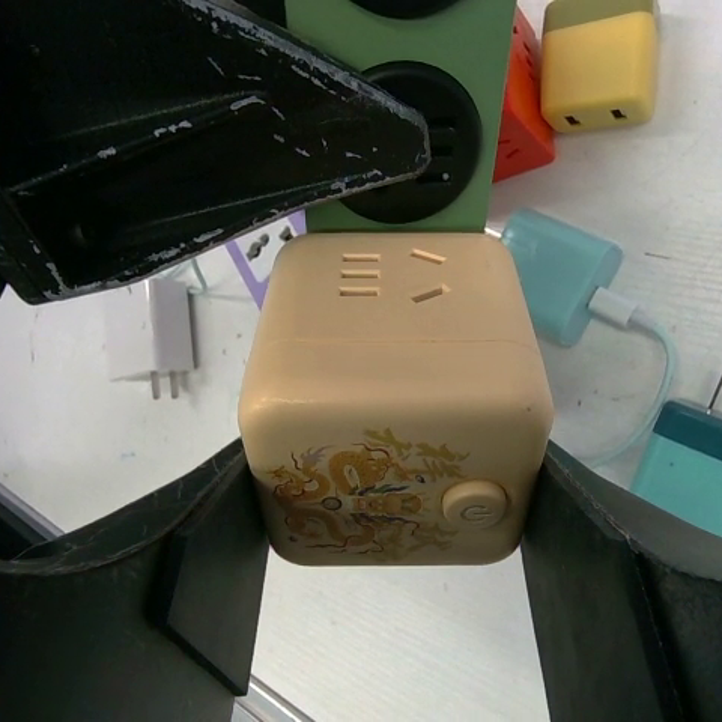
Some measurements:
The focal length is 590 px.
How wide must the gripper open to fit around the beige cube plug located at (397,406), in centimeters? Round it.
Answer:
Approximately 5cm.
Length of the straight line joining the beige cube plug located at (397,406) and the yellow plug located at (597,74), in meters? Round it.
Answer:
Approximately 0.18m.
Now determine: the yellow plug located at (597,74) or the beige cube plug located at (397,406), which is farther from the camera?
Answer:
The yellow plug.
